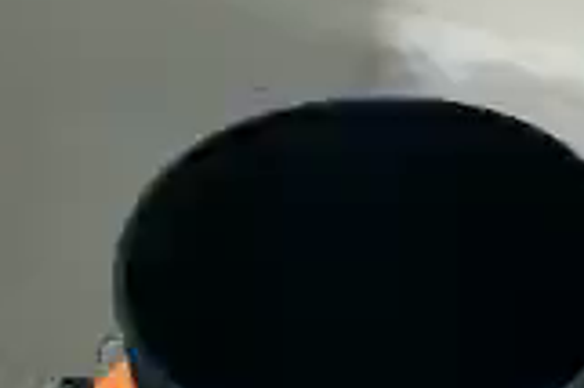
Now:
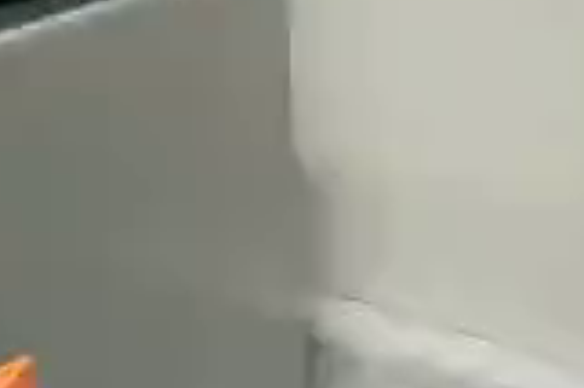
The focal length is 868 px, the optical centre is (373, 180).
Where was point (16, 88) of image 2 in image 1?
out of view
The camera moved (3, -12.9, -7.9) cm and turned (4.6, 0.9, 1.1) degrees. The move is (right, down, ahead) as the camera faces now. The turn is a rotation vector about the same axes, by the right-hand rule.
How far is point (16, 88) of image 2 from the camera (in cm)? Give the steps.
Same point in image 1: out of view, so can't triangulate
Depth ≈ 27.8 cm
